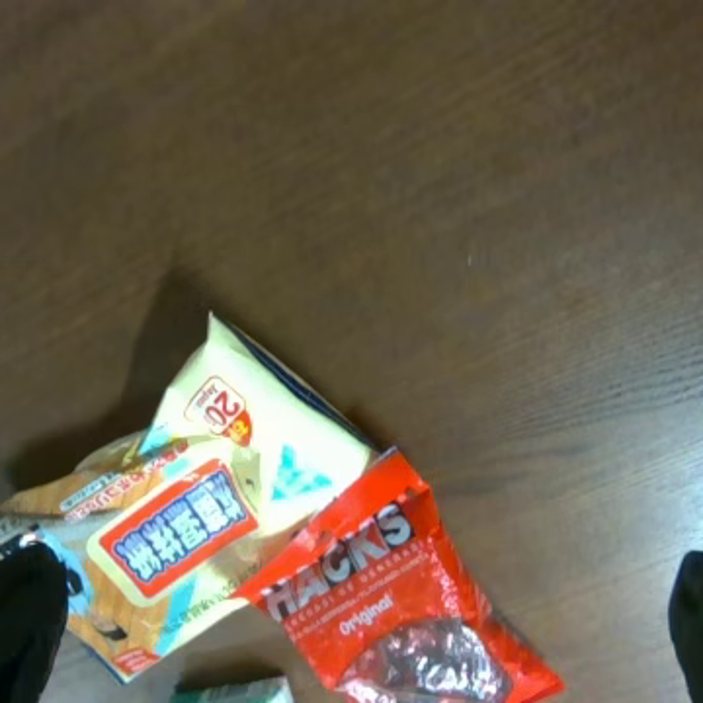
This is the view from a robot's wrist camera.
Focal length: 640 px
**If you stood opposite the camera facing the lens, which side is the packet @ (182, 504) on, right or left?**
Right

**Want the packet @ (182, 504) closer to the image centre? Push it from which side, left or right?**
Left

